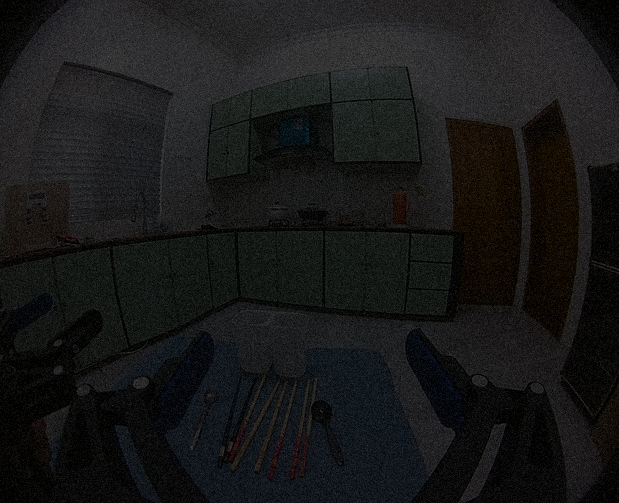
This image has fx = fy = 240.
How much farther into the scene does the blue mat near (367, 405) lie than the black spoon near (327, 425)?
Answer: My estimate is 0.05 m.
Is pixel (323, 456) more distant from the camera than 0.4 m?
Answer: no
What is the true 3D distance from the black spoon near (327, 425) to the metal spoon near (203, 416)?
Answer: It's about 0.21 m.
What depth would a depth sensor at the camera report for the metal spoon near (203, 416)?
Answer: That's 0.31 m.
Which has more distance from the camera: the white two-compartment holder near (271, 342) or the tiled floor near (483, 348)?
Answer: I'd go with the tiled floor.
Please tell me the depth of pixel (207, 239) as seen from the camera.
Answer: Somewhere near 1.97 m.
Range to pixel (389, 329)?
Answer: The depth is 1.77 m.
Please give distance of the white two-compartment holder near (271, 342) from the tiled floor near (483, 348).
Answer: Roughly 1.61 m in a straight line.
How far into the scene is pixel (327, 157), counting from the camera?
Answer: Depth: 2.27 m.
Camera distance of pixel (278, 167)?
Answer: It's roughly 2.59 m from the lens.
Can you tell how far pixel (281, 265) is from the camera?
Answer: It's roughly 2.25 m from the lens.
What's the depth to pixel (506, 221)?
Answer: I'd say 1.89 m.
